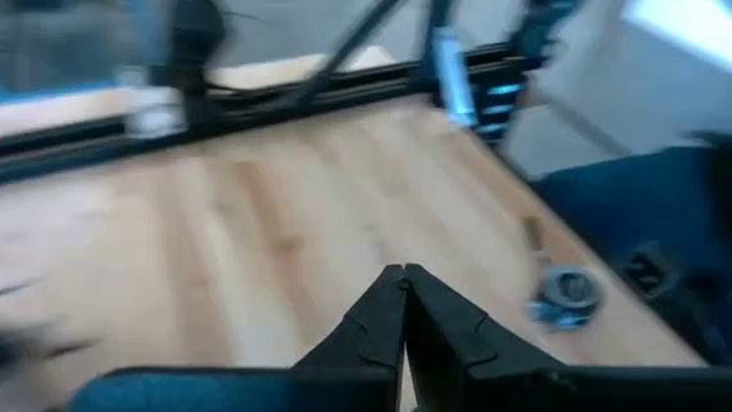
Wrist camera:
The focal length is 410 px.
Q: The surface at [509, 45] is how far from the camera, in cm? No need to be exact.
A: 79 centimeters
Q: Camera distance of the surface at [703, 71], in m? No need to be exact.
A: 2.58 meters
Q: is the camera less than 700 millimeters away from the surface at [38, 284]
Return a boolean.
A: true
